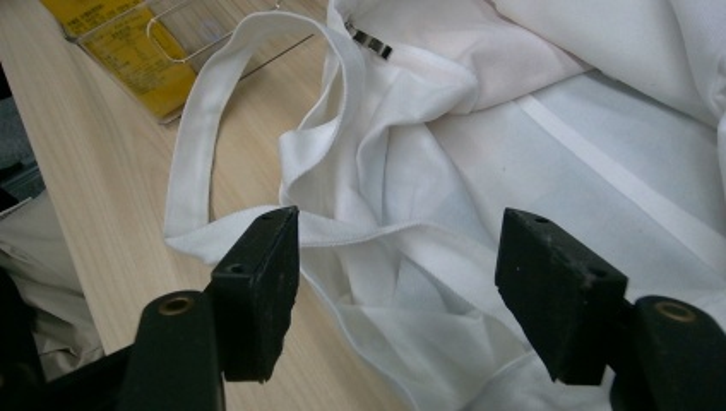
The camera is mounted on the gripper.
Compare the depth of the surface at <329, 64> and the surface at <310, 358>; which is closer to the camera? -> The surface at <310, 358>
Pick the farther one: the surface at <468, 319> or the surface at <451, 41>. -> The surface at <451, 41>
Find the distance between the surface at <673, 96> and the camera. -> 19.5cm
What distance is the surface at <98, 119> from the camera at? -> 28.2cm
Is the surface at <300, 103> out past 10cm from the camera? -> Yep
